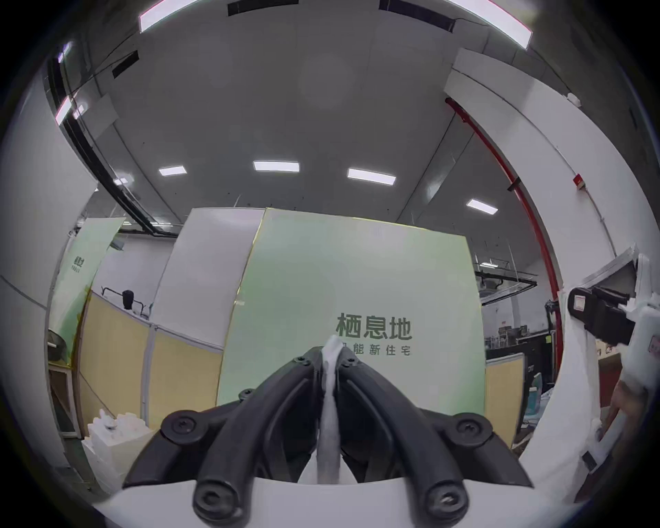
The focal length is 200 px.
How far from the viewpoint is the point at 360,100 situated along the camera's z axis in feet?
8.888

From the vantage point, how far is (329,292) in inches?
30.47

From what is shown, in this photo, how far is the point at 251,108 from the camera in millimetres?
2874

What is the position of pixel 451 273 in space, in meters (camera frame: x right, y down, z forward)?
(0.603, 0.043, 0.854)

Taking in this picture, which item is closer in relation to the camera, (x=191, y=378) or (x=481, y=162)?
(x=191, y=378)

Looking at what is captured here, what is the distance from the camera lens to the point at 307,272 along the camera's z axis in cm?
80.7

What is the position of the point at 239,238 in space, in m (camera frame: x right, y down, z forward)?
(-0.437, -0.127, 0.871)

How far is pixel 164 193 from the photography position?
5064 mm

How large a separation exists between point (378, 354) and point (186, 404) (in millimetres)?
804

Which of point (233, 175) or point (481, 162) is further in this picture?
point (233, 175)

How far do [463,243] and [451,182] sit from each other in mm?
3438

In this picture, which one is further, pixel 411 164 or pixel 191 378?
pixel 411 164

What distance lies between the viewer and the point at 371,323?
0.725 meters

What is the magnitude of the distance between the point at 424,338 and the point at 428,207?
4.452 meters

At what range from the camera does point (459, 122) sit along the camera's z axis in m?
2.431

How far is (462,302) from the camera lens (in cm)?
78.5

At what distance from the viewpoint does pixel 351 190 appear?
5061 millimetres

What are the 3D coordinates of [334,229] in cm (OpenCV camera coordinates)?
(2.0, -16.9, 92.1)

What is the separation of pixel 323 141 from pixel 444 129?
8.461ft

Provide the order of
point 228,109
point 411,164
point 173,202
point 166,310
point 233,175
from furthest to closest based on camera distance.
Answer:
point 173,202 → point 233,175 → point 411,164 → point 228,109 → point 166,310

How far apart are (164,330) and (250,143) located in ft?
14.837

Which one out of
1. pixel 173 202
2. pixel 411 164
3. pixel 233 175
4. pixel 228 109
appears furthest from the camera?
pixel 173 202

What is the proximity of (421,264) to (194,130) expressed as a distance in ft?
17.643
